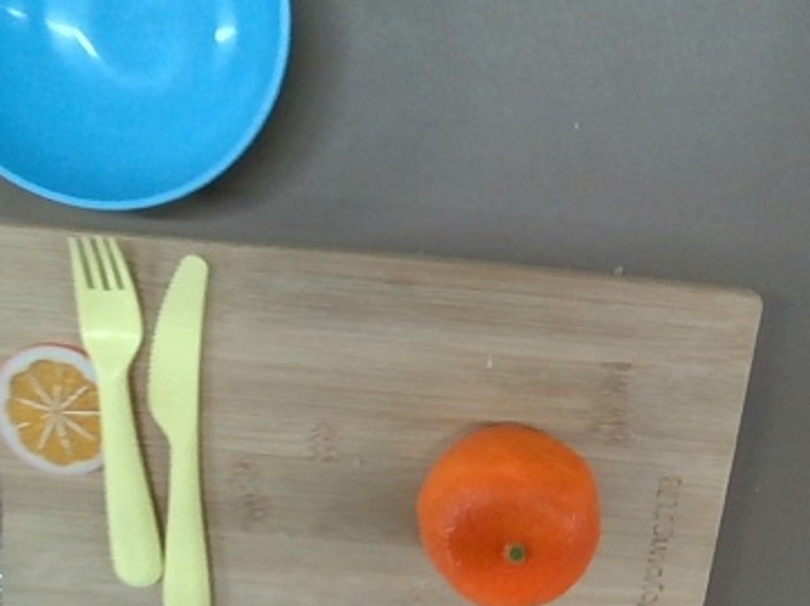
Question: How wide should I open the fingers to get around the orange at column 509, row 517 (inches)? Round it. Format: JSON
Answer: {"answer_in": 3}

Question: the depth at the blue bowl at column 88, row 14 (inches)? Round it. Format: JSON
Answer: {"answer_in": 13}

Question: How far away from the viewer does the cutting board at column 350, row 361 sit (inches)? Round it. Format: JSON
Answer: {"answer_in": 15}

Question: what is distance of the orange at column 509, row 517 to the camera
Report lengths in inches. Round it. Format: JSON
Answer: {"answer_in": 13}

